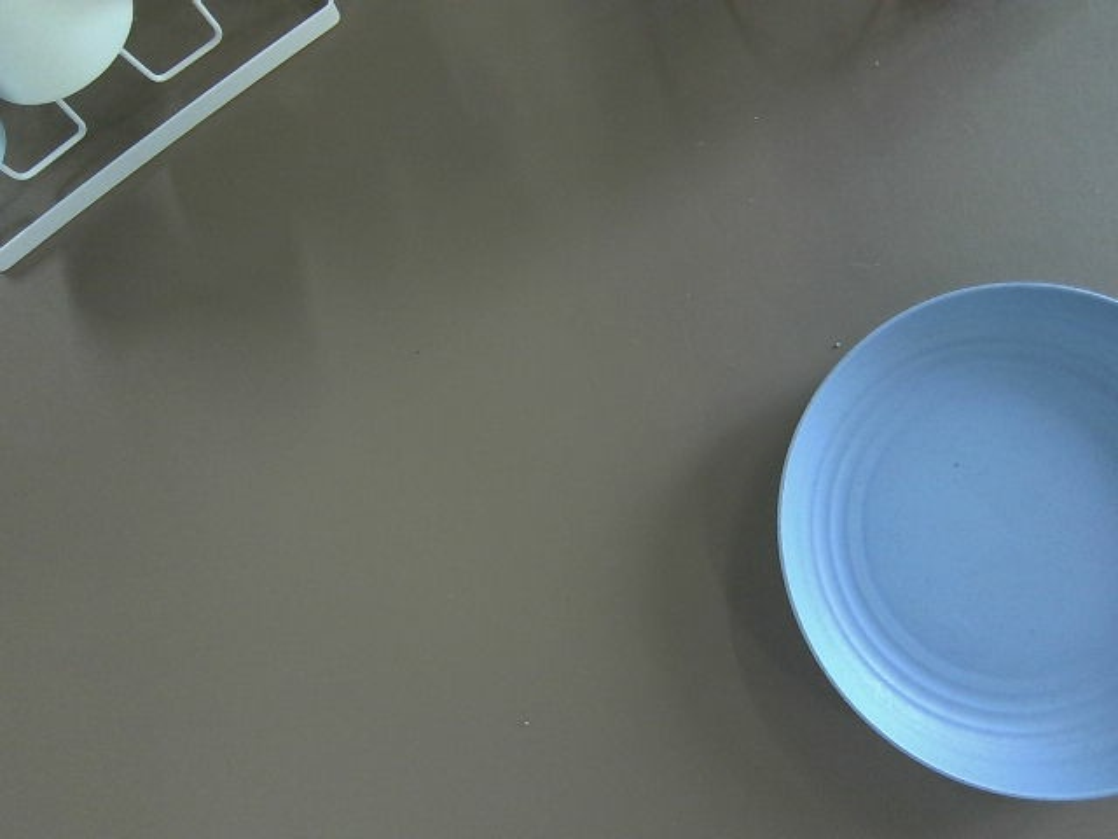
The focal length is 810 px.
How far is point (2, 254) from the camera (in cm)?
42.4
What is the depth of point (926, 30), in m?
0.418
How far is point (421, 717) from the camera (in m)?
0.385
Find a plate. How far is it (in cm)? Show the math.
Position in the image: (949, 488)
Edge pixels: (948, 294), (948, 775)
Size in the image = 775 − 294 = 481 px
Real size ≈ 21.0 cm
Distance = focal length × real size / size in the image = 810 × 21.0 / 481 = 35.4 cm
